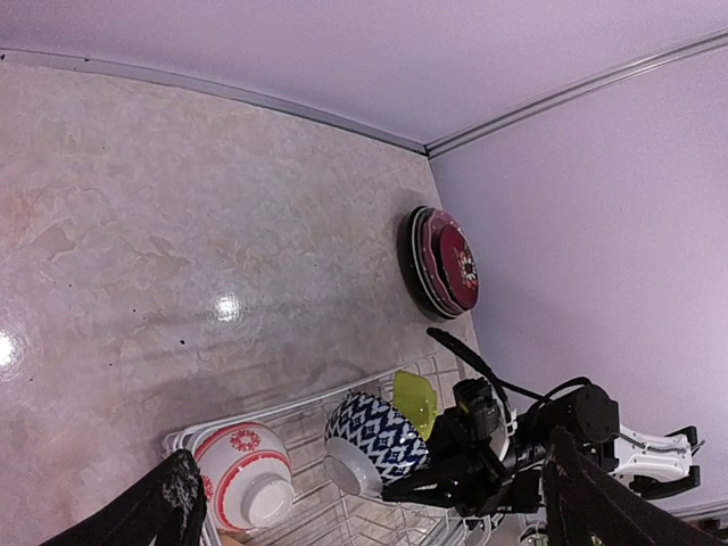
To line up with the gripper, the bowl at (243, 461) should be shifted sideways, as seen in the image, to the right.
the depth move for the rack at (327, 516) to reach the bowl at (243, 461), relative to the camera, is closer
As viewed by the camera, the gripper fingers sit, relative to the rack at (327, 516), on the right.
